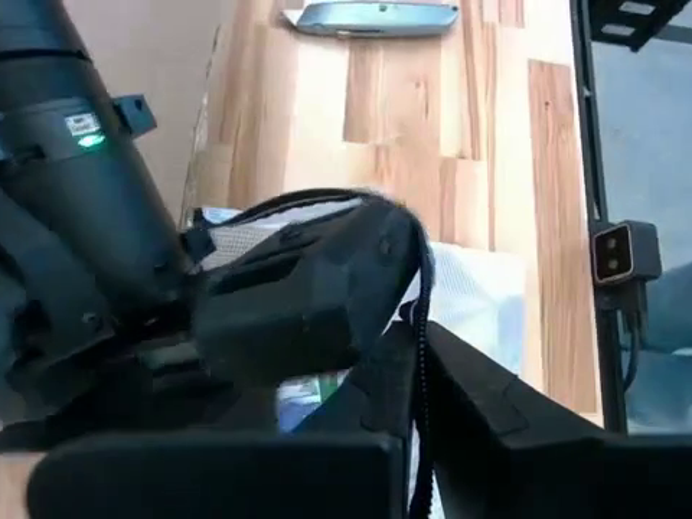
Taking 200 millimetres as the threshold, is the spot at (x=438, y=335) beyond it from the camera?
Answer: no
The spot at (x=30, y=172) to the spot at (x=438, y=335), how far? I need it in millimeters.
Answer: 116
Farther one, the spot at (x=479, y=278) or the spot at (x=160, y=394)?
Answer: spot at (x=479, y=278)
